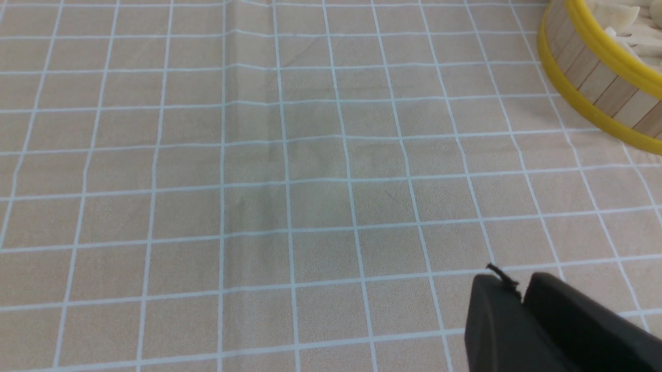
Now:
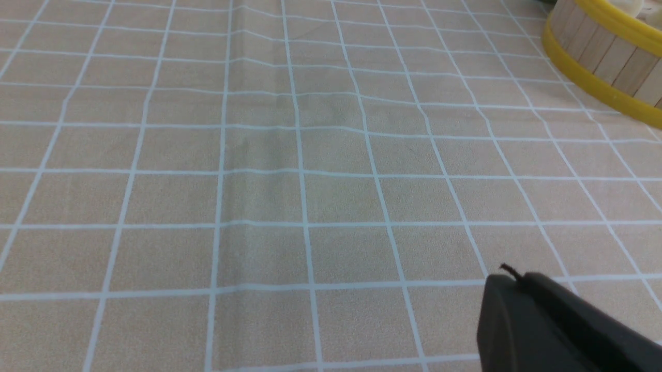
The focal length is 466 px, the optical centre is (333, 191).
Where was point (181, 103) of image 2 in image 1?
[184, 161]
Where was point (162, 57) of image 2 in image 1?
[164, 104]
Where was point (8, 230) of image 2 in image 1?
[60, 308]
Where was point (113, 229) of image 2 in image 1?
[139, 302]
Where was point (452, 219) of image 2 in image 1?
[419, 271]
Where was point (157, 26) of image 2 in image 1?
[156, 63]
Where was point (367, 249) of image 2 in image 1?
[343, 307]
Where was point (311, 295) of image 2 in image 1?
[295, 355]
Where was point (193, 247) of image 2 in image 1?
[202, 314]
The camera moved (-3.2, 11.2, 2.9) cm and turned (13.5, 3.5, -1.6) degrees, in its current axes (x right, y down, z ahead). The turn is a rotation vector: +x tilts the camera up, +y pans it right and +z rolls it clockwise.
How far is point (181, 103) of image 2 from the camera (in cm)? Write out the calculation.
Match in image 1: (184, 161)
Lens distortion: small
With the camera's turn undone = (184, 161) rotated by (-13.5, -3.5, 1.6) degrees = (149, 267)
Parallax in y = 267 - 103 = 164 px
Pixels from centre = 267 - 191 = 76 px
Depth = (focal length * move down - pixels from centre * move ahead) / parallax = (466 * 11.2 - 76 * 2.9) / 164 = (5219.2 - 220.4) / 164 = 4998.8 / 164 = 30.5 cm
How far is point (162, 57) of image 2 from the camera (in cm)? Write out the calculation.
Match in image 1: (164, 104)
Lens distortion: small
With the camera's turn undone = (164, 104) rotated by (-13.5, -3.5, 1.6) degrees = (135, 209)
Parallax in y = 209 - 57 = 152 px
Pixels from centre = 209 - 191 = 18 px
Depth = (focal length * move down - pixels from centre * move ahead) / parallax = (466 * 11.2 - 18 * 2.9) / 152 = (5219.2 - 52.2) / 152 = 5167 / 152 = 34.0 cm
